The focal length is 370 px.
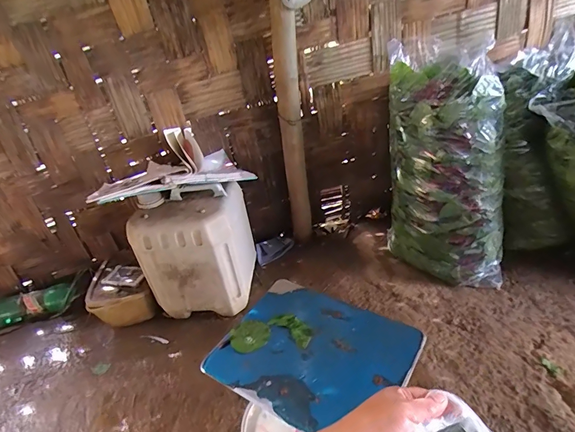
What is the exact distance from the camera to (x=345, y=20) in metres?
0.990

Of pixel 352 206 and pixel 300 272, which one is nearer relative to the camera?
pixel 300 272

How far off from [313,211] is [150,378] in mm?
723

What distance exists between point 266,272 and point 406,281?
1.415 feet

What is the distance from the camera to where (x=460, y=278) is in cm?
103.9

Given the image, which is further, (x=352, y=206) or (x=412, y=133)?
(x=352, y=206)

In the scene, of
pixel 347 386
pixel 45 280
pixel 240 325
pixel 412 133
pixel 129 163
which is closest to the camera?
pixel 347 386

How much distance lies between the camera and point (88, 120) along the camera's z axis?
101.2 cm

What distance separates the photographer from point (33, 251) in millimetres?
1162

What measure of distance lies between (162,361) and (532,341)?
3.001 feet

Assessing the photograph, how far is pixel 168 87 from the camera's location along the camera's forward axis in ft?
3.320

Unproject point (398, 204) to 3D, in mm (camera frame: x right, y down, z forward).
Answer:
(328, -34, 1100)

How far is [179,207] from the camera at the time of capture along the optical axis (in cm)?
94.2

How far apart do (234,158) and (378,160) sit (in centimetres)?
48.2

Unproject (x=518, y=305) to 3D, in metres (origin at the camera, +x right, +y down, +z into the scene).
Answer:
(0.607, 0.234, 0.975)

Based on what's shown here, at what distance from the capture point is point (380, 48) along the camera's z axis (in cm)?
103.4

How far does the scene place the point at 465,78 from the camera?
0.849m

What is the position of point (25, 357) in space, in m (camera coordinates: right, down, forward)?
(-0.737, 0.397, 1.047)

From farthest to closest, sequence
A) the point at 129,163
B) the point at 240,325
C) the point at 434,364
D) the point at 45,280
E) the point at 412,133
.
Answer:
the point at 45,280, the point at 129,163, the point at 412,133, the point at 434,364, the point at 240,325

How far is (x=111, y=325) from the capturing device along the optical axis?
1057 millimetres

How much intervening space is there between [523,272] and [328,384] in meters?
0.809

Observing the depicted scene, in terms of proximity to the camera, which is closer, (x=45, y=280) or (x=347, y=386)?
(x=347, y=386)

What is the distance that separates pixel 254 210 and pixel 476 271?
0.694 m
